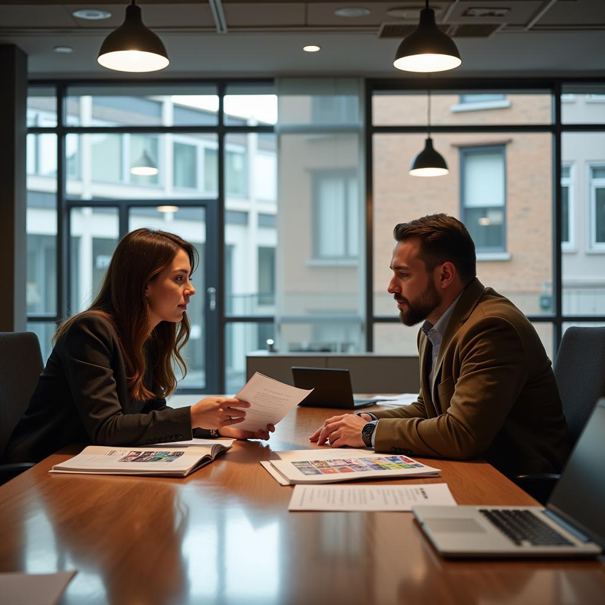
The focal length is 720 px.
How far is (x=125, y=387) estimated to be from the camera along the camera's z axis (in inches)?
79.4

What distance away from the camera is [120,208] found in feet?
22.1

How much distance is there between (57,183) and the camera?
662cm

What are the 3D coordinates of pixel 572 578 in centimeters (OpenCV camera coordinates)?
(36, 37, 96)

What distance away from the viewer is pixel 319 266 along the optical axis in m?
6.41

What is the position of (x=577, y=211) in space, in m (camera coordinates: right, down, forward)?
(2.59, -0.86, 6.75)

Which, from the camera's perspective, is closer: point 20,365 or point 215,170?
point 20,365

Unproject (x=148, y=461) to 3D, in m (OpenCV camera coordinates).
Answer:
(-0.36, 0.37, 1.68)

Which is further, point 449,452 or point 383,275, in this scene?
point 383,275

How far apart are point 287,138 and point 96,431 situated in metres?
4.91

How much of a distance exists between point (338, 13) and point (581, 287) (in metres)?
3.45

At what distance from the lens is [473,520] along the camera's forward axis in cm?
117

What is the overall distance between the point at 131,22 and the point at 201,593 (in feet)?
7.81

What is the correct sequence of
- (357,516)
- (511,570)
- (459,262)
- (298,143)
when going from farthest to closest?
(298,143)
(459,262)
(357,516)
(511,570)

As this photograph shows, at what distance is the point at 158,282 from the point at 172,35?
367 cm

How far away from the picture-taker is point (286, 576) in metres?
0.99

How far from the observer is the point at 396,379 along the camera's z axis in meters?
4.54

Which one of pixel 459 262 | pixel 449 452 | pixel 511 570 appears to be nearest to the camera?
pixel 511 570

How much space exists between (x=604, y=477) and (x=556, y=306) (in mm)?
5774

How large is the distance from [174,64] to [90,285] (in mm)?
2166

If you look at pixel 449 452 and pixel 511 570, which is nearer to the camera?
pixel 511 570

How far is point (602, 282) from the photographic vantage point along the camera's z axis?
6633 millimetres

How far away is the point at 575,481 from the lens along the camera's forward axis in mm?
1188
